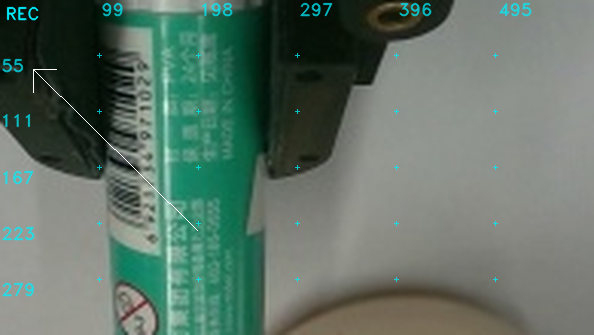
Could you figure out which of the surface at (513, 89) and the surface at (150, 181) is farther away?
The surface at (513, 89), it's more distant.
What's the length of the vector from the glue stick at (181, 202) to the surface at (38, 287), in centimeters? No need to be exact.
Best guess: 13 cm.
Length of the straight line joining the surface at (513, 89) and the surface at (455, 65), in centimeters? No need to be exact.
Just about 2 cm.
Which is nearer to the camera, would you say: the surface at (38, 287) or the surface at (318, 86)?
The surface at (318, 86) is closest.
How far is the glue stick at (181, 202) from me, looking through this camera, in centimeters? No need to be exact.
It's about 8 cm away.
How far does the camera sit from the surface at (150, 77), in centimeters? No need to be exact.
Roughly 8 cm.
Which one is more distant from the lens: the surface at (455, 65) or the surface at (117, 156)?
The surface at (455, 65) is the farther one.
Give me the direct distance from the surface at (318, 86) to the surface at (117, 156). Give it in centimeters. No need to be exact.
Approximately 3 cm.
